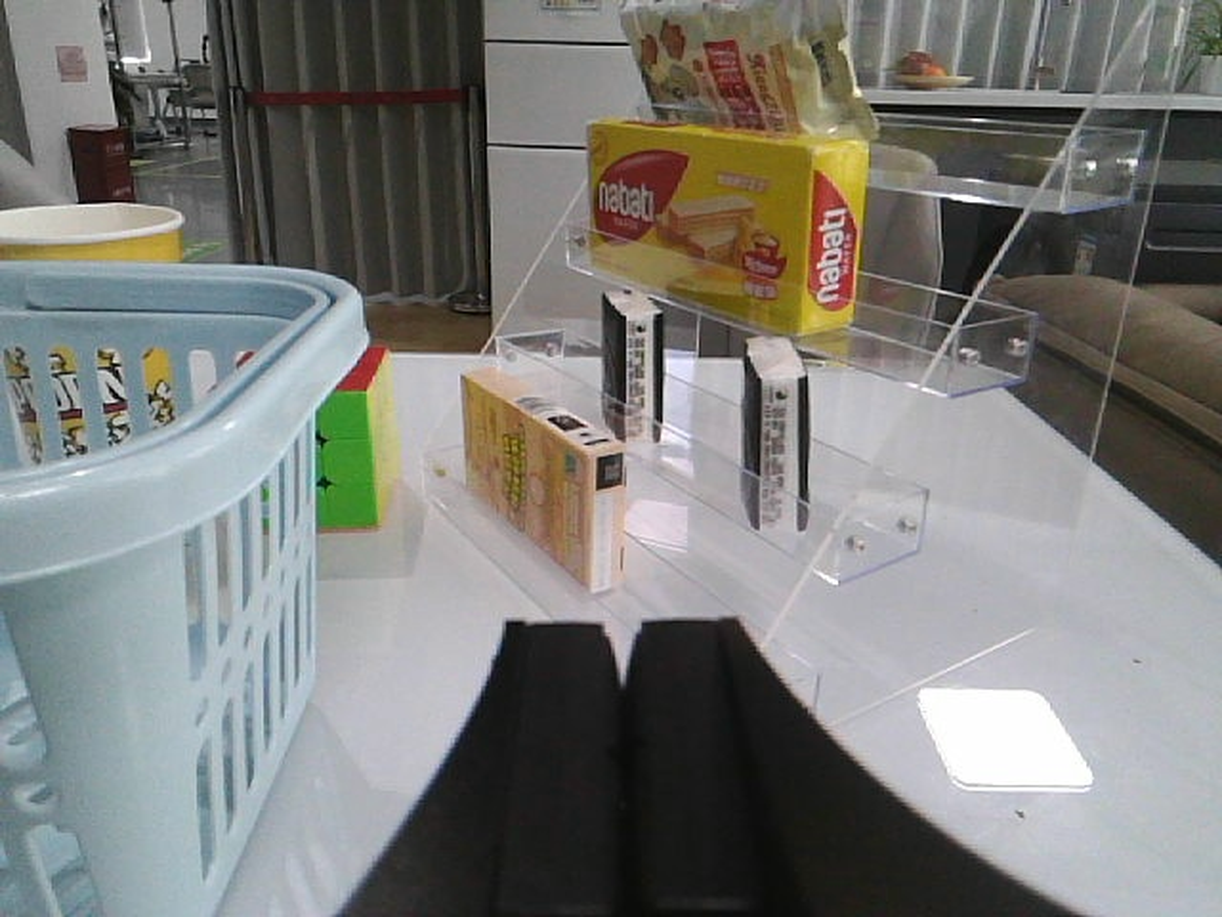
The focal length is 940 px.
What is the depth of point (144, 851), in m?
0.266
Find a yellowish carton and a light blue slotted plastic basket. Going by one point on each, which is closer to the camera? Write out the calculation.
Yellowish carton: at (722, 218), depth ≈ 48.6 cm
Light blue slotted plastic basket: at (159, 539), depth ≈ 21.2 cm
Comparison: 21.2 < 48.6
Closer to the camera: light blue slotted plastic basket
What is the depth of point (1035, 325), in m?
0.406
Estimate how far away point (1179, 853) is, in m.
0.354
